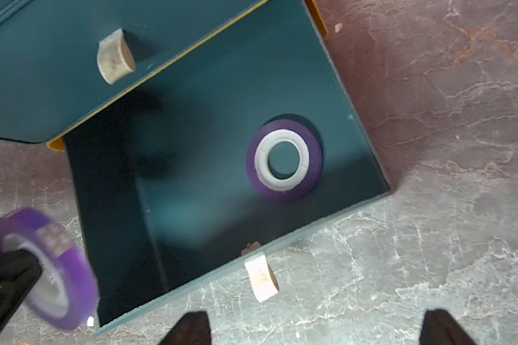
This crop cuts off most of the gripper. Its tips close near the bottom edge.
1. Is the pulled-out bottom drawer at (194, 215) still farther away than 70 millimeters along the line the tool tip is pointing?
Yes
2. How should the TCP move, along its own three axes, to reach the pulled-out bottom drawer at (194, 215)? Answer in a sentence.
Measured from the fingertips in the tool frame, the pulled-out bottom drawer at (194, 215) lies 89 millimeters to the left, 85 millimeters down and 150 millimeters forward.
